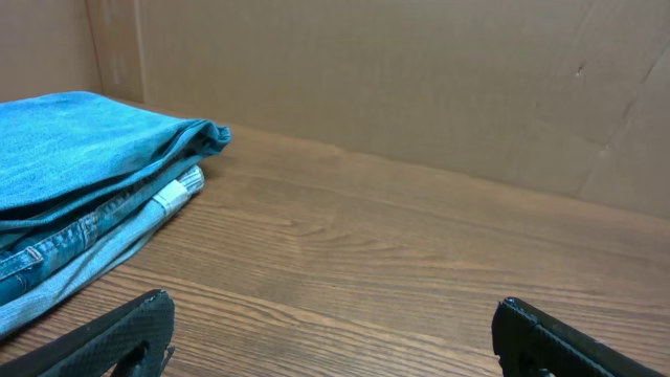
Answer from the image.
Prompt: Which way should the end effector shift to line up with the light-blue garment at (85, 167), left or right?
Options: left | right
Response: left

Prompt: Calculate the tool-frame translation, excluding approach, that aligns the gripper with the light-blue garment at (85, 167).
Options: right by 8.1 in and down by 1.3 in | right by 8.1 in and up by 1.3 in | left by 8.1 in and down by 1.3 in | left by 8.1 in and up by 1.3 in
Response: left by 8.1 in and down by 1.3 in

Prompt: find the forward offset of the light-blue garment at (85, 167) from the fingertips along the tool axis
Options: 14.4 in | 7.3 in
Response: 7.3 in

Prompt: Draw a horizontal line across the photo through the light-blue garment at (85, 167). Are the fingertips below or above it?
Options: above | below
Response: below

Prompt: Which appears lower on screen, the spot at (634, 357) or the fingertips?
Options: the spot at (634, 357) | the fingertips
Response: the spot at (634, 357)

